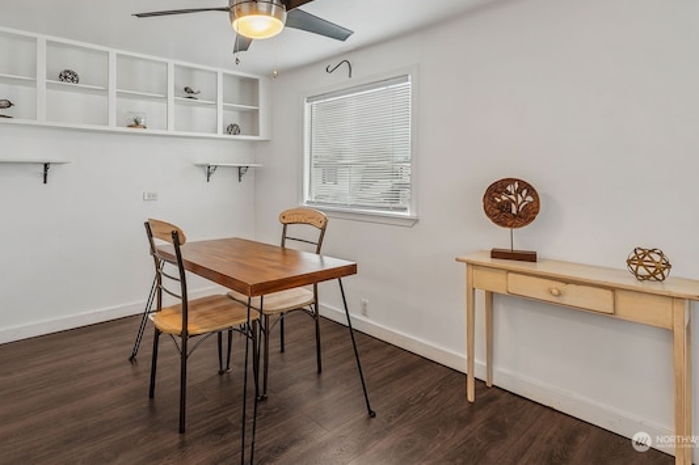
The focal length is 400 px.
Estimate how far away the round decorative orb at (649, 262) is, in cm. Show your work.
Edges: (626, 265), (671, 265)
True span ≈ 21.3 cm
Span in pixels = 671 - 626 = 45 px
Depth = focal length · true span / span in pixels = 400 · 21.3 / 45 = 189.3 cm
